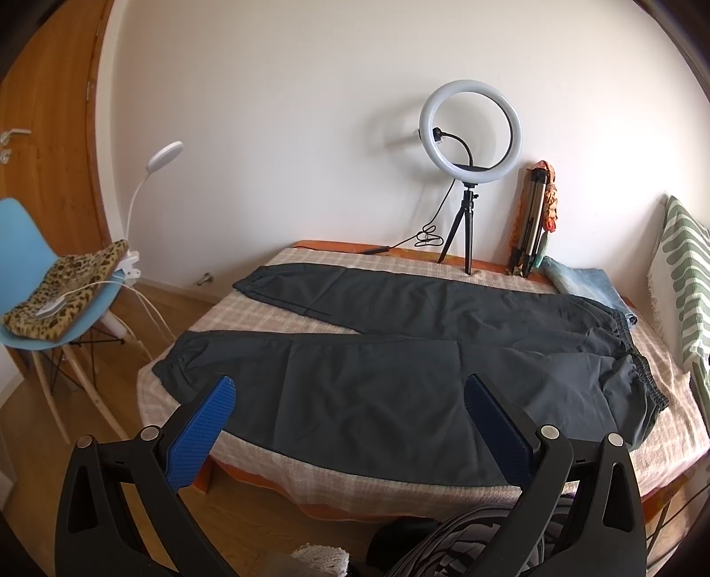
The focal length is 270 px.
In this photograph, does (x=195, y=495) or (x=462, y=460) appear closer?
(x=462, y=460)

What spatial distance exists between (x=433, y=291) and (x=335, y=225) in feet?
1.30

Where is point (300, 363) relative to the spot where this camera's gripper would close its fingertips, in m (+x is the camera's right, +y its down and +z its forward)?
(-0.070, 0.064, 0.245)

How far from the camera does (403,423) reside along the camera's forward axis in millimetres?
290

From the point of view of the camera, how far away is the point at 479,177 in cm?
54.1

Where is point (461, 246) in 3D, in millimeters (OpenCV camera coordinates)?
(319, -137, 728)

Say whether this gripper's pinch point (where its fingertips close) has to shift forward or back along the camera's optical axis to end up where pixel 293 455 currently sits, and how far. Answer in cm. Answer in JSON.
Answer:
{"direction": "forward", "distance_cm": 12.6}

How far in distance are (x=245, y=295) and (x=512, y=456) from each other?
22.25 inches

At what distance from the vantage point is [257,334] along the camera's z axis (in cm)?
43.3

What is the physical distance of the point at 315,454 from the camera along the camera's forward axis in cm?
25.8

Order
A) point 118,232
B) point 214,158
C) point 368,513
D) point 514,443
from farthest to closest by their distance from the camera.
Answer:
point 118,232 > point 214,158 > point 368,513 > point 514,443

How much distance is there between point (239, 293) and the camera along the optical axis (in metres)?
0.56

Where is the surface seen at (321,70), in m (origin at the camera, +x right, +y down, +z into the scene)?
(-0.080, -0.623, 0.569)

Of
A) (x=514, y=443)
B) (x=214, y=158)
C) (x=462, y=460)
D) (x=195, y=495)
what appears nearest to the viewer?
(x=514, y=443)

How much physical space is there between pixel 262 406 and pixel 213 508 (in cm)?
44.8

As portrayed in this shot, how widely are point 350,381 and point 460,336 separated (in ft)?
0.67

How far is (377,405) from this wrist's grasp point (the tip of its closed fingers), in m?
0.21

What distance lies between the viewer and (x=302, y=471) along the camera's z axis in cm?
25.3

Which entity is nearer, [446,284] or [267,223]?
[446,284]

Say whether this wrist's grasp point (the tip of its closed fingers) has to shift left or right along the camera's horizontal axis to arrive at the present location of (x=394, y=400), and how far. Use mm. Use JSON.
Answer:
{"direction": "right", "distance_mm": 56}

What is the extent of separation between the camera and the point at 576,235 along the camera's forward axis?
58.6 cm

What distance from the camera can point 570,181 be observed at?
52.2cm

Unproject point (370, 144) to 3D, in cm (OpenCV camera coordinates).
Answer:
(5.7, -40.4, 65.8)

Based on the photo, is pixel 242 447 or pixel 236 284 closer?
pixel 242 447

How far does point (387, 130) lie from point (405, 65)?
0.662 feet

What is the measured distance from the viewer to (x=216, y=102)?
0.68 meters

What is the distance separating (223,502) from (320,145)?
0.98 meters
